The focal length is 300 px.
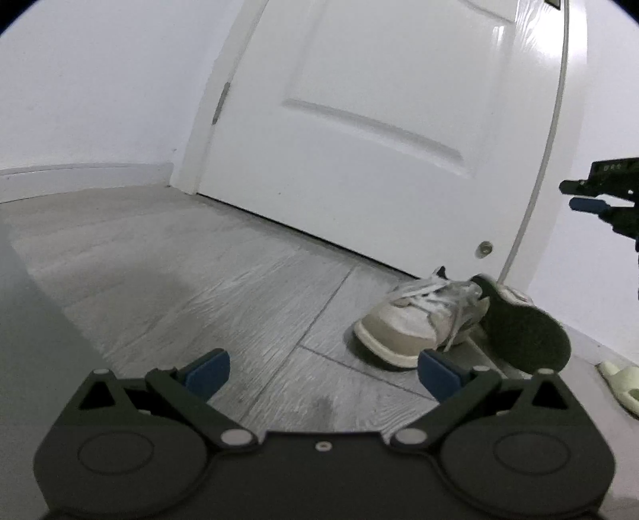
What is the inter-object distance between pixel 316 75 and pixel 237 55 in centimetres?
22.7

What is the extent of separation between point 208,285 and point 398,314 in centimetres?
22.5

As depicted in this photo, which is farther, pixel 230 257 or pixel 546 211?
pixel 546 211

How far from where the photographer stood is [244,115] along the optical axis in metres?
0.63

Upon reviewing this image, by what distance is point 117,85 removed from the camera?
0.40 meters

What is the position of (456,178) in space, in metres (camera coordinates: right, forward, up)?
(0.273, 0.558, 0.194)

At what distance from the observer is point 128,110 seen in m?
0.47

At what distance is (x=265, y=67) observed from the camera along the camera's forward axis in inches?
23.00

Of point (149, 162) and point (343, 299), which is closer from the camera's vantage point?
point (343, 299)

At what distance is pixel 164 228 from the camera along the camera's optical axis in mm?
454

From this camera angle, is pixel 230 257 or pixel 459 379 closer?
pixel 459 379

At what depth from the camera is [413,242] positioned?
61.1 cm

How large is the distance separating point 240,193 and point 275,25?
0.45 metres

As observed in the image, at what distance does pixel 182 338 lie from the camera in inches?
9.66

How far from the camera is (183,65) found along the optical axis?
0.52m

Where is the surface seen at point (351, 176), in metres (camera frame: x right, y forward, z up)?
(0.055, 0.609, 0.202)

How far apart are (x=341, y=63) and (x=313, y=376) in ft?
2.06
